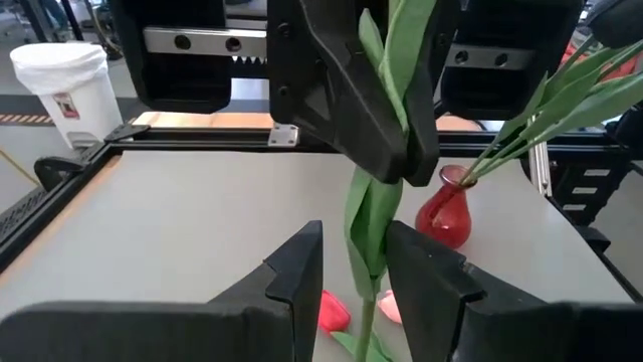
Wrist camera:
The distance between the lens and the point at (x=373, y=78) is 96 mm.
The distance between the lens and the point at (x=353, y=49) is 103 mm.
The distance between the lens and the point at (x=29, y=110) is 2501 mm.
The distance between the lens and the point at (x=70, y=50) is 1860 mm.
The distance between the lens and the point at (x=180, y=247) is 400 mm.
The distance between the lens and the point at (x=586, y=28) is 201 mm.
